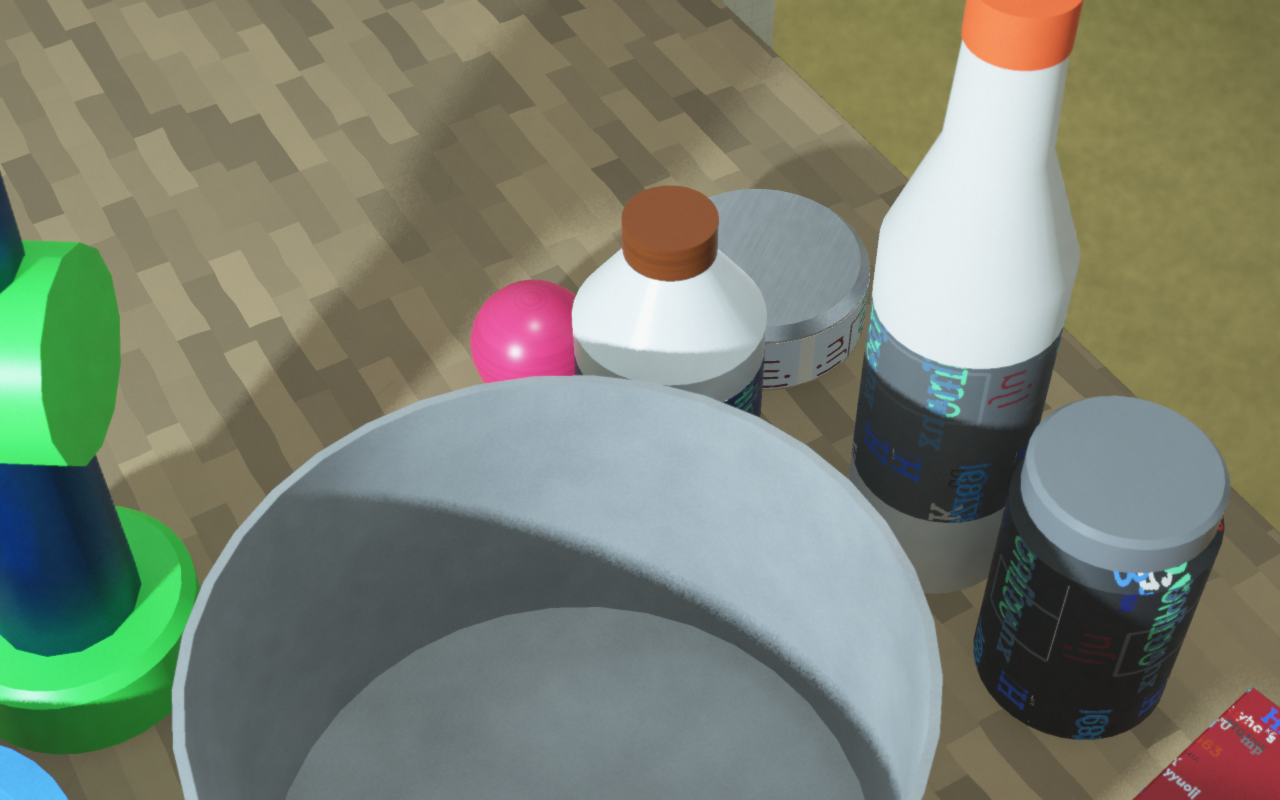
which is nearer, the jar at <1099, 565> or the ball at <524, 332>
the jar

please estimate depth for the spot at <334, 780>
56.2 cm

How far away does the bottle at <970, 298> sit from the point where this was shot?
51.0 cm

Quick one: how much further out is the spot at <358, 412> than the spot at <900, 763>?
17.1 cm

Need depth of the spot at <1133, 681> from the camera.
54.5 cm

